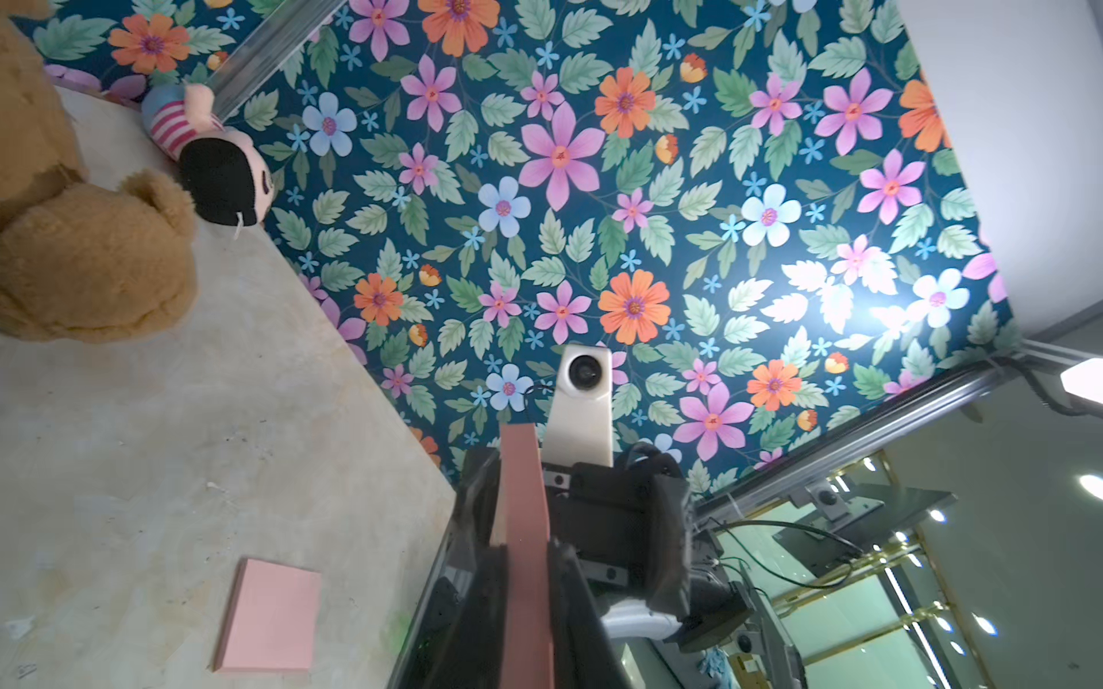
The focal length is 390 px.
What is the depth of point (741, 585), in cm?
43.7
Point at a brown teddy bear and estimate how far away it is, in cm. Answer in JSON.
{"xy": [97, 264], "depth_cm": 28.1}
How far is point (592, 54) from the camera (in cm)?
57.5
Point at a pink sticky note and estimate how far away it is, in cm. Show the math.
Location: (273, 604)
Opposite edges: (229, 614), (314, 632)
Span in pixels = √((314 − 229)² + (632 − 614)²) = 87 px
Actual span ≈ 8.0 cm
Distance = focal length × actual span ÷ span in pixels = 390 × 8.0 ÷ 87 = 35.9 cm
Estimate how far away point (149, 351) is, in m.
0.379
